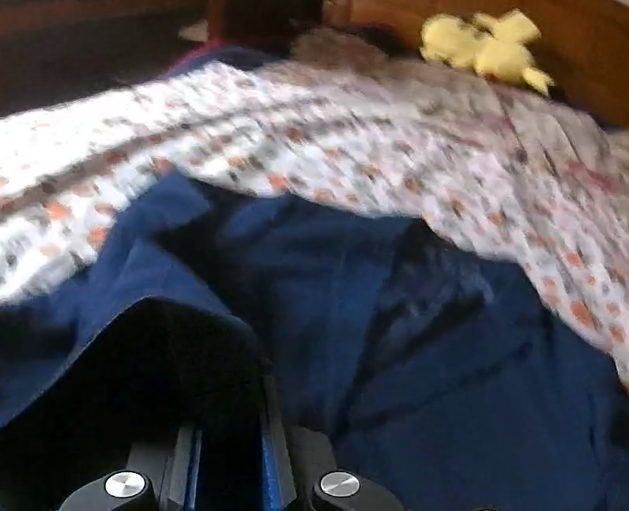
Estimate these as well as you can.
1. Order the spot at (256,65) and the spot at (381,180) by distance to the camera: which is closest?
spot at (381,180)
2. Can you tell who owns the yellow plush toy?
No, I can't tell who owns it from the photo.
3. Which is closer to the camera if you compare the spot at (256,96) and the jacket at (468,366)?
jacket at (468,366)
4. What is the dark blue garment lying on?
It is lying on bedding with a floral print.
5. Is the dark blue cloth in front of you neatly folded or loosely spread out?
Loosely spread out
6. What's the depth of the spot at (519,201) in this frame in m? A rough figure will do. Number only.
0.78
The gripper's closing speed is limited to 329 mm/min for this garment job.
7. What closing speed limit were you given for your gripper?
329 mm/min
